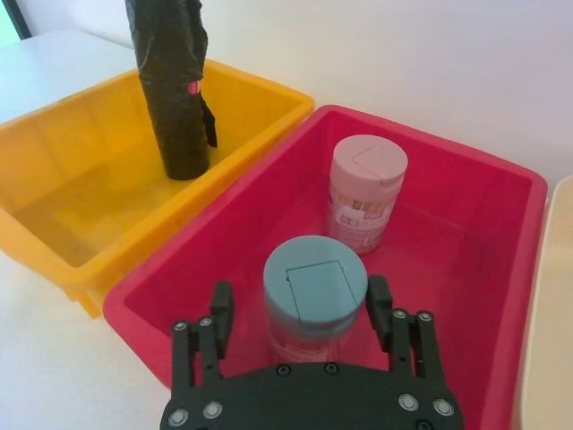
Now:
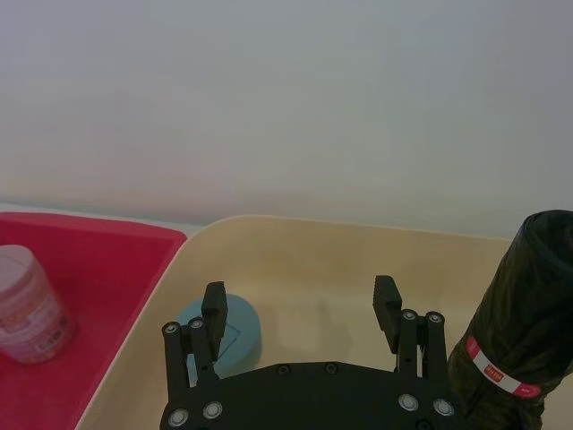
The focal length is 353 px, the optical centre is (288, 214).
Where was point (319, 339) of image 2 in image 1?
out of view
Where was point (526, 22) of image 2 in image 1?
out of view
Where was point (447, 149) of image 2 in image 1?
out of view
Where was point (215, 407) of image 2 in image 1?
on the gripper
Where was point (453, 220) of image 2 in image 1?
out of view
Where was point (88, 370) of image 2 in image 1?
[401, 277]
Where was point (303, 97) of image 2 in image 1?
out of view
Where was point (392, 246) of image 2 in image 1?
out of view
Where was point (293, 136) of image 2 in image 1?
out of view
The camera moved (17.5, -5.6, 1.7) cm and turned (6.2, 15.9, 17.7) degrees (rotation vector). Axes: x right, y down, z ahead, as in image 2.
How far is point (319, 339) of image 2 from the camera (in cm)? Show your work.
Same point in image 1: out of view, so can't triangulate
Estimated depth ≈ 27.9 cm
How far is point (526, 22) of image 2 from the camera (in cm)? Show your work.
Same point in image 1: out of view, so can't triangulate
Estimated depth ≈ 23.2 cm
